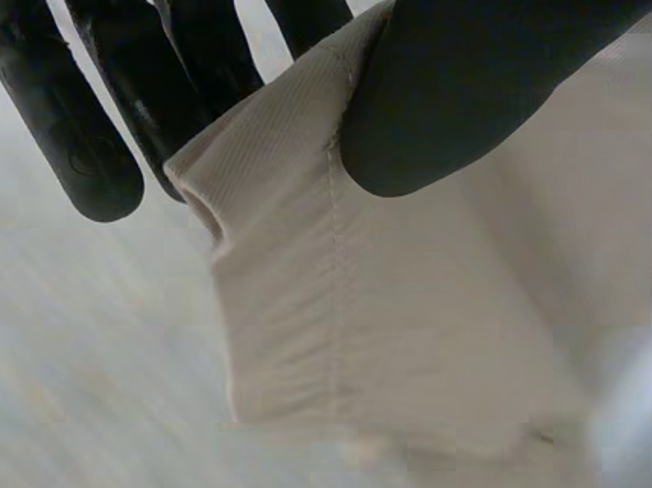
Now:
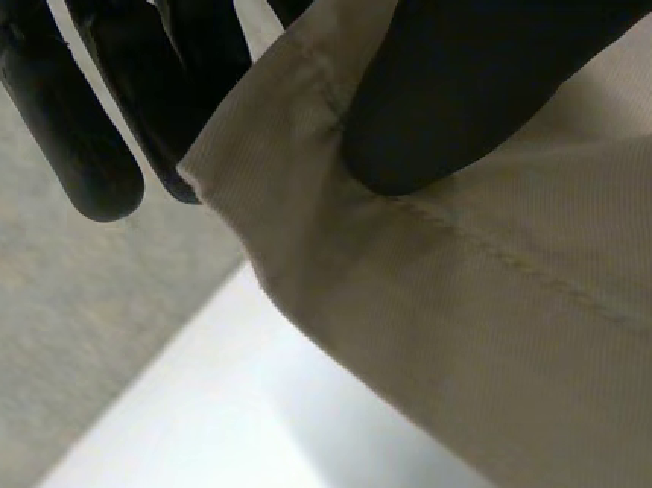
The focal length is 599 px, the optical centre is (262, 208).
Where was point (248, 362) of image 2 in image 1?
out of view
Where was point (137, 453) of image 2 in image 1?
out of view
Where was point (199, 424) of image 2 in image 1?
out of view
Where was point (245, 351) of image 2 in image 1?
out of view
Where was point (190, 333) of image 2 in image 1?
out of view
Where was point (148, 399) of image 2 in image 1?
out of view
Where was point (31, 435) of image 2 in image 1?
out of view
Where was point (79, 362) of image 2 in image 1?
out of view
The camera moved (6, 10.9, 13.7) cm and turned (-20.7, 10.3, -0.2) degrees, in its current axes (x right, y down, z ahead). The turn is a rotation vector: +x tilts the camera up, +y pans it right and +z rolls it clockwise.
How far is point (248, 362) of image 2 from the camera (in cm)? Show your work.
Same point in image 1: out of view, so can't triangulate
Depth by eye ≈ 40.6 cm
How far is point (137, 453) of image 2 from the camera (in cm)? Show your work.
Same point in image 1: out of view, so can't triangulate
Depth by eye ≈ 42.7 cm
